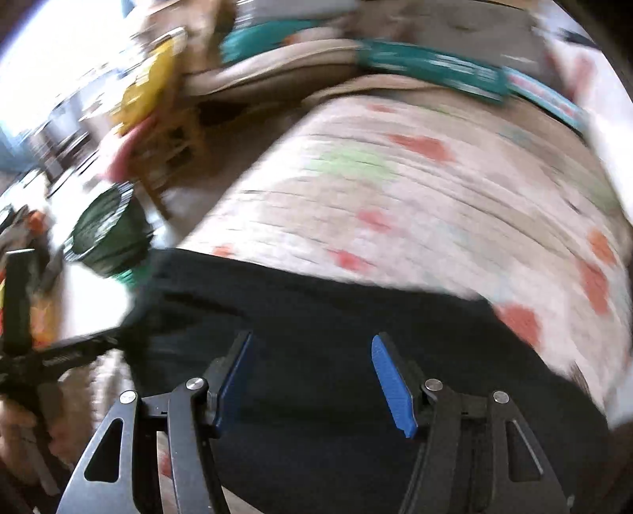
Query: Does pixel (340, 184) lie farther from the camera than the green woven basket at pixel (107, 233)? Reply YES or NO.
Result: NO
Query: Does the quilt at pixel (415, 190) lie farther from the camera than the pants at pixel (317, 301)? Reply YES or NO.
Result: YES
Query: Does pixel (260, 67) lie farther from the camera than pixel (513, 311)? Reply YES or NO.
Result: YES
